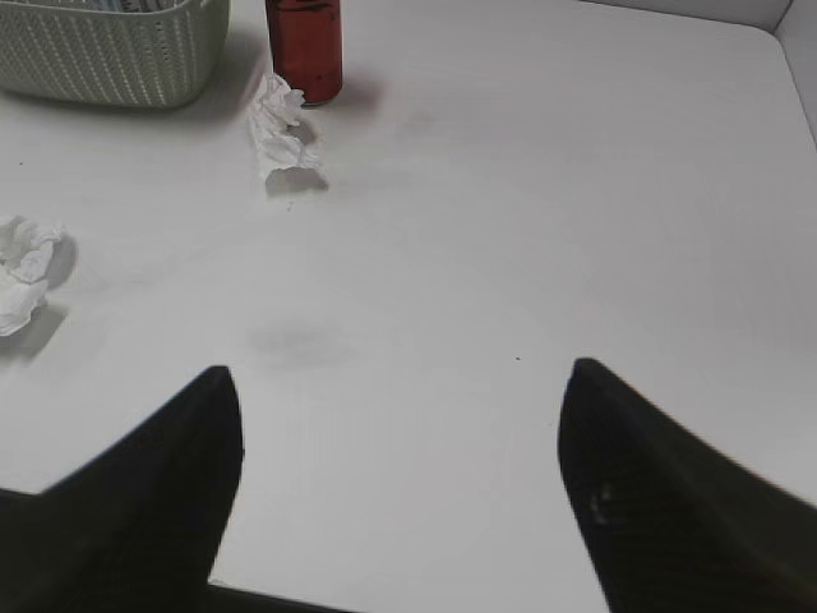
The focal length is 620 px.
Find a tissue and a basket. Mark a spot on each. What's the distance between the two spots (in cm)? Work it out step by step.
Tissue: pixel (276, 105), depth ≈ 46.4 cm
Basket: pixel (72, 51), depth ≈ 42.9 cm
Offset in the image plane ≈ 13.3 cm
Depth offset = 46.4 - 42.9 = 3.5 cm
Total distance = √(offset in the image plane² + depth offset²) = √(13.3² + 3.5²) = 13.8 cm
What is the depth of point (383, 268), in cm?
42.0
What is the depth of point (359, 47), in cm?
56.3
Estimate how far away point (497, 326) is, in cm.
39.9
